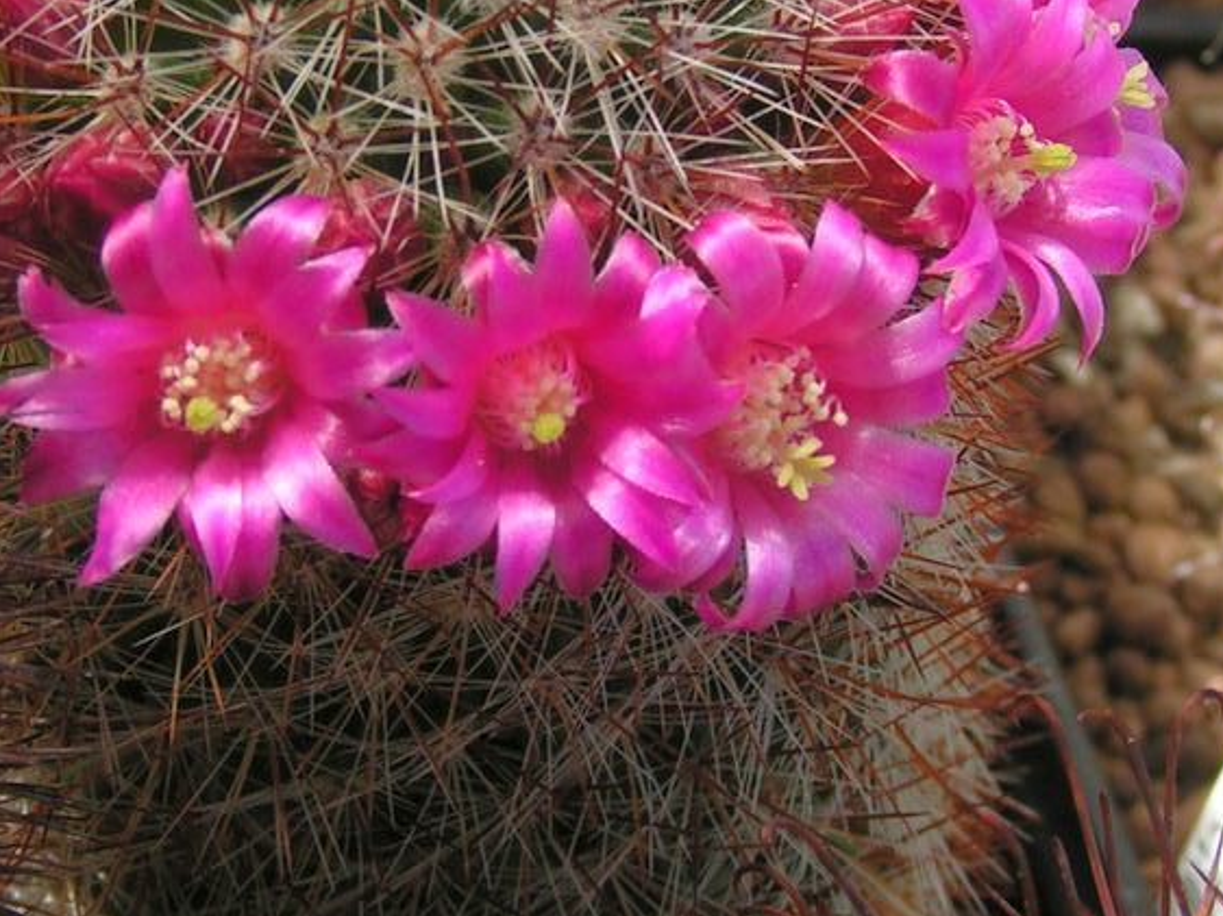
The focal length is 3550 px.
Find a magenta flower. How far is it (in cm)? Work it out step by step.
Location: (205, 386)
Edges: (107, 577), (294, 199)
Size in pixels = sqrt((294 - 107)**2 + (577 - 199)**2) = 422 px
True size ~ 2.1 cm
Depth = focal length * true size / size in pixels = 3550 * 2.1 / 422 = 17.7 cm
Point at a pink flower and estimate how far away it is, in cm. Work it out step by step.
Location: (812, 412)
Edges: (784, 616), (834, 203)
Size in pixels = sqrt((834 - 784)**2 + (616 - 203)**2) = 416 px
True size ~ 2.1 cm
Depth = focal length * true size / size in pixels = 3550 * 2.1 / 416 = 17.9 cm
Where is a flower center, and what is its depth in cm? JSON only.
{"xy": [782, 418], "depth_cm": 17.7}
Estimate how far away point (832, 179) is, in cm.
18.7
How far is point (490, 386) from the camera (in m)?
0.173
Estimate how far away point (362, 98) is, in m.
0.179
